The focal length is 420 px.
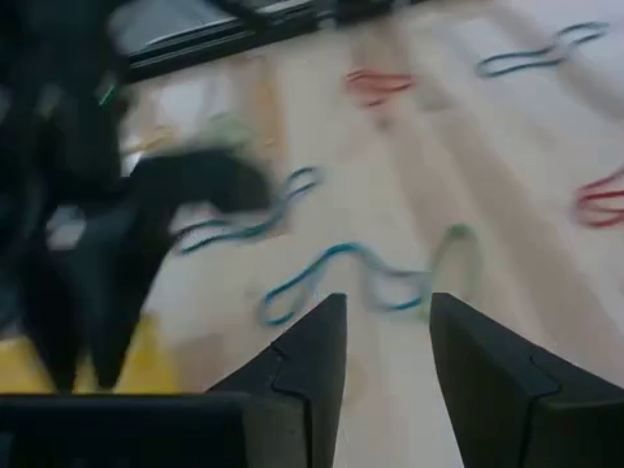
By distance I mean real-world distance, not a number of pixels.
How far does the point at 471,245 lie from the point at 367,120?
0.622 feet

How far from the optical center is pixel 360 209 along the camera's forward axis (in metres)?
0.324

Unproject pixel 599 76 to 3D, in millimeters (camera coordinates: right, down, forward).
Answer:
(265, -146, 366)

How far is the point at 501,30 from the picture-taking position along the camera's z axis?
47.4 centimetres

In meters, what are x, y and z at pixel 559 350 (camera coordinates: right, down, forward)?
(0.130, 0.061, 0.209)

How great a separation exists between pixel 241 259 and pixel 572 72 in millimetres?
351

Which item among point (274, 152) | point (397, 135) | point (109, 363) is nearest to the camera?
point (109, 363)

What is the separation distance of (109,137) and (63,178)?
27 millimetres

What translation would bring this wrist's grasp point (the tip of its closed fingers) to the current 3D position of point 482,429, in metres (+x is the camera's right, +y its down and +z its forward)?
(0.010, 0.016, -0.035)

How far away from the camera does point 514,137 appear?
337 millimetres

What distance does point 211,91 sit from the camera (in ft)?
1.810

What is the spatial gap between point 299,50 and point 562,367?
22.80 inches

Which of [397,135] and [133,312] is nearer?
[133,312]

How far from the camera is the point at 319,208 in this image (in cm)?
33.8

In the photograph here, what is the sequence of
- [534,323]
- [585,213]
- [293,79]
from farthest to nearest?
[293,79], [585,213], [534,323]

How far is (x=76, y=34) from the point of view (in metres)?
0.192

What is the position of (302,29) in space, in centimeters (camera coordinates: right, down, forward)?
(-1.3, -29.4, 61.1)

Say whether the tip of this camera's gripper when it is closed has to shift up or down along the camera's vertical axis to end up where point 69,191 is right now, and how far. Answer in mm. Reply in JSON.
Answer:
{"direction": "up", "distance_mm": 37}

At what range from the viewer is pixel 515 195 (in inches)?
11.48

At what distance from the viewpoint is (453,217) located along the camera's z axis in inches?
11.54

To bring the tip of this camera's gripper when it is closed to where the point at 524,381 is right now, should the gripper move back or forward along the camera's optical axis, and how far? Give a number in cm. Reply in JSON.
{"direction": "back", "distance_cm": 4.7}

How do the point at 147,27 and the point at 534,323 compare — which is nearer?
the point at 534,323

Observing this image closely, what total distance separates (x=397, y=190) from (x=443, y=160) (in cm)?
5.0

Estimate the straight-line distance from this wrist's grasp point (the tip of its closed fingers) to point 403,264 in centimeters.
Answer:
17.3

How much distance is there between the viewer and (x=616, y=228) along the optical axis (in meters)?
0.249

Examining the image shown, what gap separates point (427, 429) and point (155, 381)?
5.38 inches

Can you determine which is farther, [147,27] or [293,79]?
[147,27]
